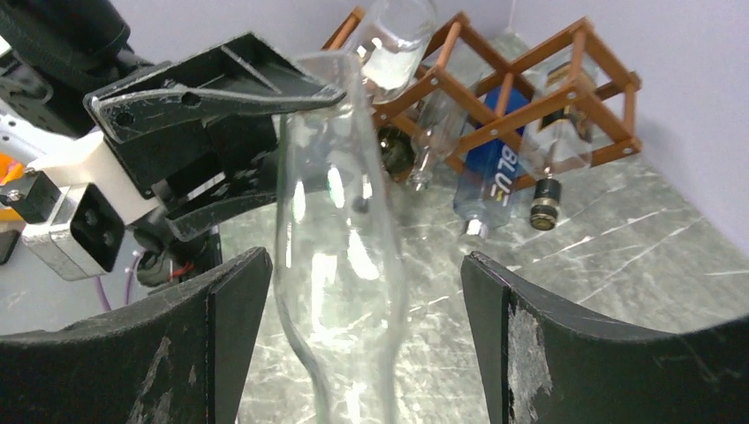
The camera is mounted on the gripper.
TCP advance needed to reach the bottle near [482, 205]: 244 mm
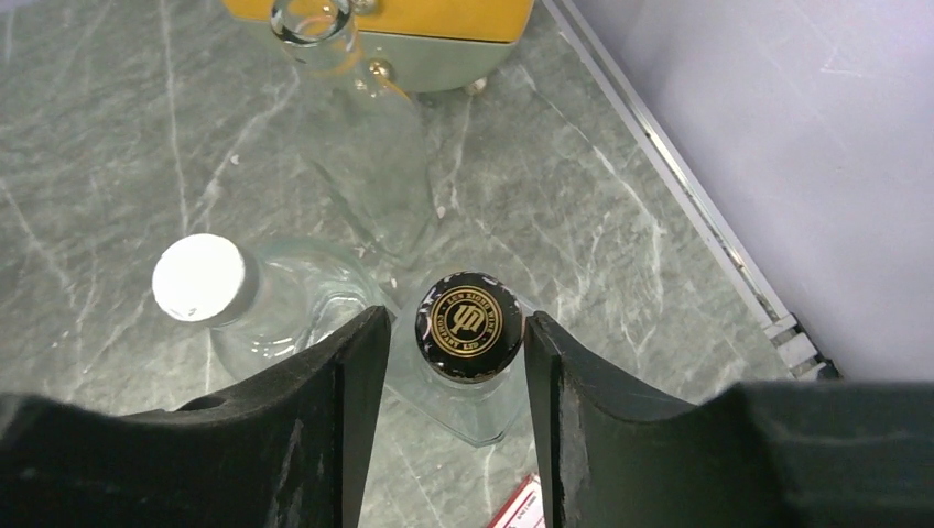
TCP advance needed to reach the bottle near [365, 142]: 109 mm
